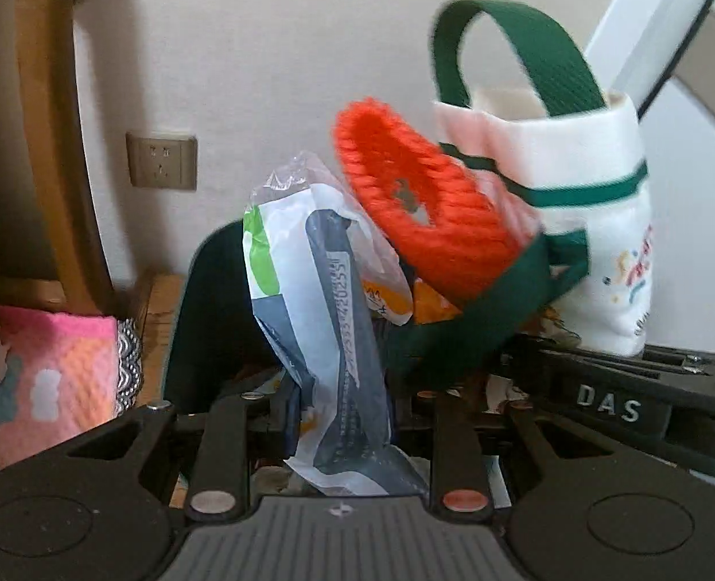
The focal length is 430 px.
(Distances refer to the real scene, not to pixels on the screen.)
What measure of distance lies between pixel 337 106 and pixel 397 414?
0.389 meters

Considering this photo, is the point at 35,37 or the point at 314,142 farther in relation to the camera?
the point at 314,142

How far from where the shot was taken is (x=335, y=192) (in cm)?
10.7

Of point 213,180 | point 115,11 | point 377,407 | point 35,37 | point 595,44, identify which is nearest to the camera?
point 377,407

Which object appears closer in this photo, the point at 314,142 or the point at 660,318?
the point at 660,318

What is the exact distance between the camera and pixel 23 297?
0.428 meters

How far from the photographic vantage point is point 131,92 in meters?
0.366

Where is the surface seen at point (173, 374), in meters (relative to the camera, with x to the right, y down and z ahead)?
(-0.114, 0.053, 0.249)

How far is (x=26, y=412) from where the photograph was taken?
1.301 feet

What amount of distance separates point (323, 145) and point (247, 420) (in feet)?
1.373

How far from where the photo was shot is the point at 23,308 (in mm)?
437

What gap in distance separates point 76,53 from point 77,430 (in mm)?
422

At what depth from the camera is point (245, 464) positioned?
71 mm

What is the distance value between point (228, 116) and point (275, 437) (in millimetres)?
403

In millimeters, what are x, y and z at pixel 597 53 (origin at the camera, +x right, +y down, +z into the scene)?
(258, -248, 357)

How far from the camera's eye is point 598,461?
0.067 m

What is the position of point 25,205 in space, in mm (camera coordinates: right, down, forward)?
(-361, -90, 363)

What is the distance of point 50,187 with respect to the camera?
0.322 metres

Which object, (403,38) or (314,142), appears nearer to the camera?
(403,38)

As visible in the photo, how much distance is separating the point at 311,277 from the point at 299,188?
0.076 ft

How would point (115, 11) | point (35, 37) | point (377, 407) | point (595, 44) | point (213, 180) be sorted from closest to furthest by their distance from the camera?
point (377, 407) → point (35, 37) → point (115, 11) → point (595, 44) → point (213, 180)

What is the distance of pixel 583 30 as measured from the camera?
0.348 metres

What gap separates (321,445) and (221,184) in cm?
44.4
